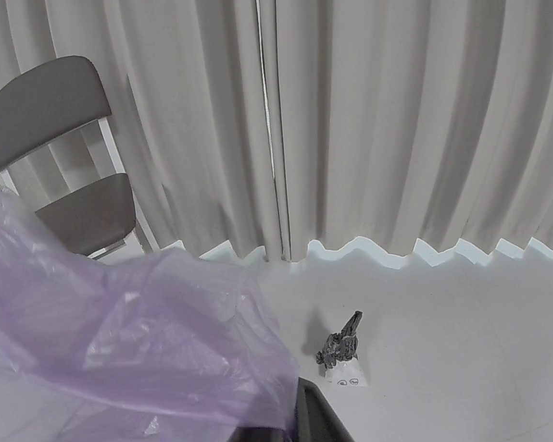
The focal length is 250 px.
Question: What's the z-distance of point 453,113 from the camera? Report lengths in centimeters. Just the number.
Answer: 56.0

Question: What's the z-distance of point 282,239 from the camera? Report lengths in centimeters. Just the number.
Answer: 86.4

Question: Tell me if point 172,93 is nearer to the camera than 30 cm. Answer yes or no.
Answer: no

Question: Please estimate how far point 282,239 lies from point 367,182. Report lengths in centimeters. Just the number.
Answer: 34.5

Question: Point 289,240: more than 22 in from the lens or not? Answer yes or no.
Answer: yes

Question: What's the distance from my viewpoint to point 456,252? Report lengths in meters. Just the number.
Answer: 0.879

